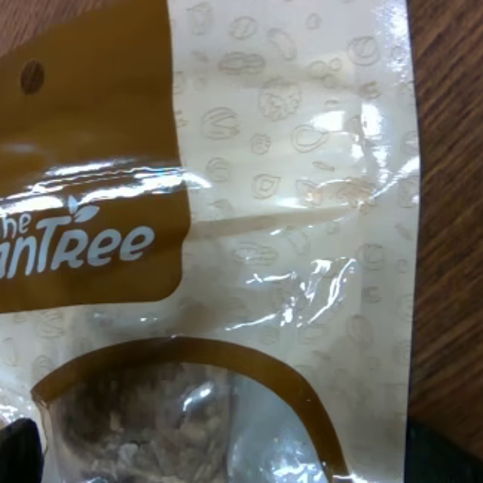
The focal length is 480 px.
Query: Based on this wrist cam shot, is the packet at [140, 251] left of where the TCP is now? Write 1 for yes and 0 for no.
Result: 1
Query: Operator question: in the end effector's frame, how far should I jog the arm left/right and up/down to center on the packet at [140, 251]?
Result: left by 0.6 inches and up by 1.4 inches
